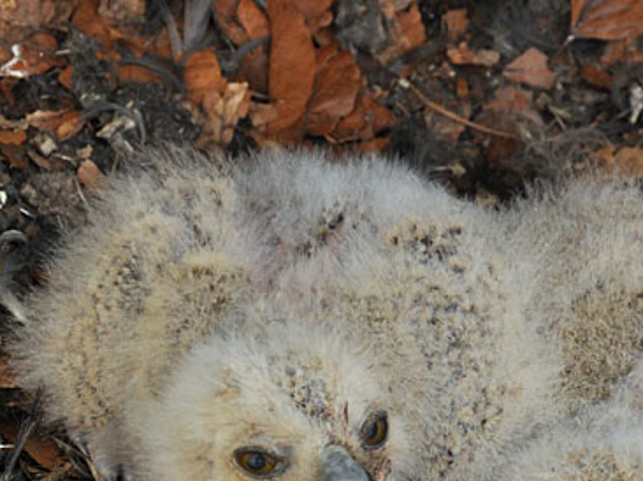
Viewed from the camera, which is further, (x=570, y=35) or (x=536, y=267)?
(x=570, y=35)

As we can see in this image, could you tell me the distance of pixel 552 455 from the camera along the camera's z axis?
330 cm

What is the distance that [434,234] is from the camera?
3410mm

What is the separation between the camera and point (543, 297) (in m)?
3.53

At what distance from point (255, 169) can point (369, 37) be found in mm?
727

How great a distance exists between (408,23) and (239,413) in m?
1.72

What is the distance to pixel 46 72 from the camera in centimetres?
407

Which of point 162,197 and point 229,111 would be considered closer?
point 162,197

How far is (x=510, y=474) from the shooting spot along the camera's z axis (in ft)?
11.0

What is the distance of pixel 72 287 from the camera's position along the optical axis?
3.48 meters

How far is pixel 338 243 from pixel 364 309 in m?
0.24

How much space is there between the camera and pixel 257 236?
3514 millimetres

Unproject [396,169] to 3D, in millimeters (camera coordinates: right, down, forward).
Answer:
(221, -211, 3832)

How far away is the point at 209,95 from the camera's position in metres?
4.16

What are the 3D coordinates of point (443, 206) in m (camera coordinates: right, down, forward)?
(0.34, -0.10, 3.60)

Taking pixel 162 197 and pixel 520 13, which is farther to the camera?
pixel 520 13

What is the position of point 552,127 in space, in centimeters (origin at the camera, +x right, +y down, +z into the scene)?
(77, -38, 426)

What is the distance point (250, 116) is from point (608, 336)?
1.40 meters

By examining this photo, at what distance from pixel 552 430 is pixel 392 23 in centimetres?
154

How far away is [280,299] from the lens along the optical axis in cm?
336

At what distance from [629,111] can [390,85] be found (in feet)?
2.62
